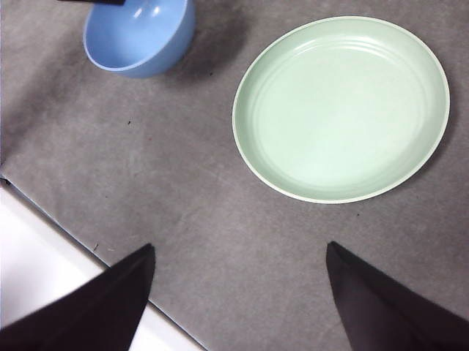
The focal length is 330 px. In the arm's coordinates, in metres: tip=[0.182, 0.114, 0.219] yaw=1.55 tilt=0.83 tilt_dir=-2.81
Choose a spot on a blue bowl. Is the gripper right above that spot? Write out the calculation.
Blue bowl: pixel (135, 39)
Spot straight below the gripper: (317, 289)
Offset right in the image ≈ -0.206 m
Offset up in the image ≈ 0.313 m
Image right, in the arm's axes = (cos(yaw), sin(yaw)) = (cos(1.55), sin(1.55)) = (0.021, 1.000)
Image up, in the arm's axes = (-sin(yaw), cos(yaw)) = (-1.000, 0.021)
Move = offset right * image right + offset up * image up = -0.206 * (0.021, 1.000) + 0.313 * (-1.000, 0.021) = (-0.317, -0.199) m
Target = tip + move = (0.182, 0.114) + (-0.317, -0.199) = (-0.135, -0.085) m
Length of the move = sqrt((-0.317)^2 + (-0.199)^2) = 0.374 m
Lined up (within 0.02 m)? 0.374 >= 0.02, so no
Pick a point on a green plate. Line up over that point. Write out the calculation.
Green plate: pixel (341, 109)
Spot straight below the gripper: (317, 289)
Offset right in the image ≈ 0.039 m
Offset up in the image ≈ 0.175 m
Image right, in the arm's axes = (cos(yaw), sin(yaw)) = (cos(1.55), sin(1.55)) = (0.021, 1.000)
Image up, in the arm's axes = (-sin(yaw), cos(yaw)) = (-1.000, 0.021)
Move = offset right * image right + offset up * image up = 0.039 * (0.021, 1.000) + 0.175 * (-1.000, 0.021) = (-0.174, 0.043) m
Target = tip + move = (0.182, 0.114) + (-0.174, 0.043) = (0.008, 0.157) m
Length of the move = sqrt((-0.174)^2 + 0.043^2) = 0.179 m
Lined up to begin with (within 0.02 m)? 0.179 >= 0.02, so no
